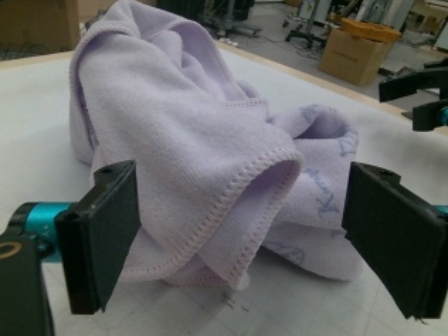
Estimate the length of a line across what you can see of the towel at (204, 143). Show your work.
Actual span ~ 19.1 cm
Edge pixels: (73, 145), (358, 142)
Span in the image = sqrt((358 - 73)**2 + (145 - 142)**2) = 285 px
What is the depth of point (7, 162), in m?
0.219
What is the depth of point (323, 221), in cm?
15.3
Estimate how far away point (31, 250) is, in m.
0.061
